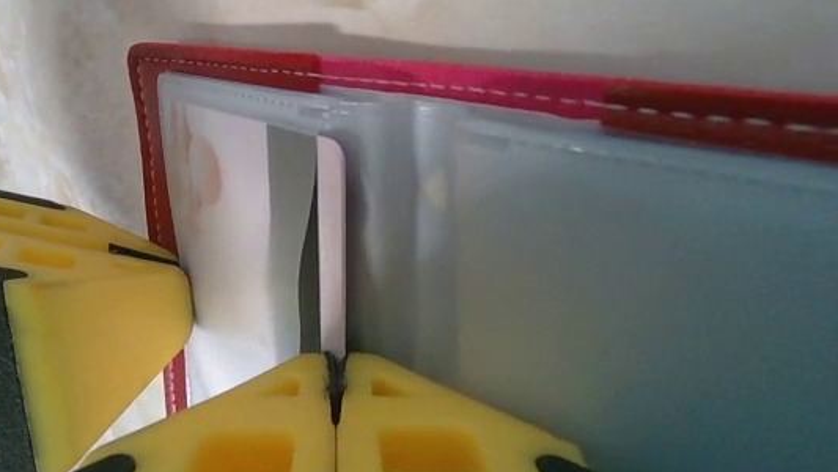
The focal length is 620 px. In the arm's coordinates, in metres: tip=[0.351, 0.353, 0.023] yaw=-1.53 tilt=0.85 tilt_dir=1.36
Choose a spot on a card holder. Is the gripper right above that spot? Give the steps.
Card holder: pixel (629, 293)
Spot straight below the gripper: (388, 360)
Error right in the picture ≈ 0.038 m
Error up in the picture ≈ 0.028 m
Picture right, in the arm's axes = (cos(yaw), sin(yaw)) = (cos(-1.53), sin(-1.53)) = (0.041, -0.999)
Picture up, in the arm's axes = (-sin(yaw), cos(yaw)) = (0.999, 0.041)
Move = error right × picture right + error up × picture up = 0.038 × (0.041, -0.999) + 0.028 × (0.999, 0.041) = (0.030, -0.037) m
Target = tip + move = (0.351, 0.353) + (0.030, -0.037) = (0.381, 0.316) m
Length of the move = √(0.030² + (-0.037)²) = 0.048 m
Lined up (within 0.02 m)? 0.048 ≥ 0.02, so no
